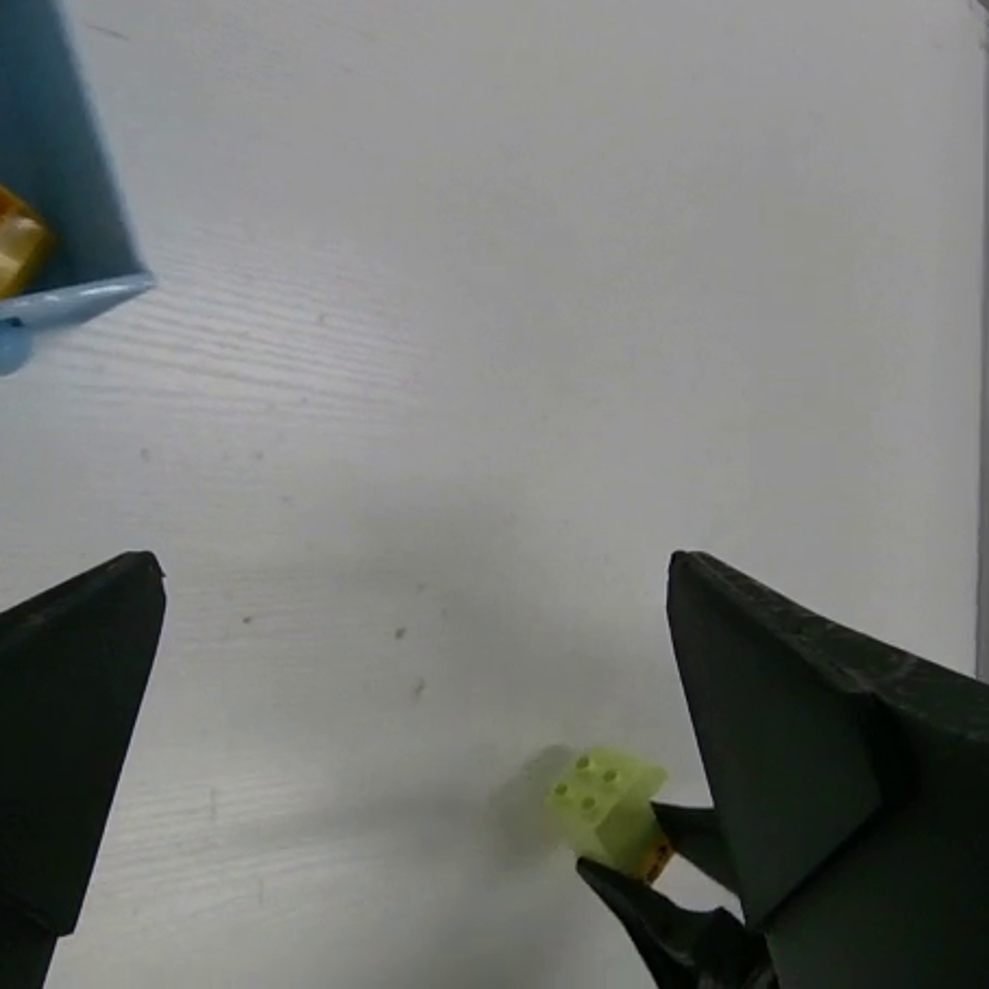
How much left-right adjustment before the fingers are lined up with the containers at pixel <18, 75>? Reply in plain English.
Probably 123 millimetres to the left.
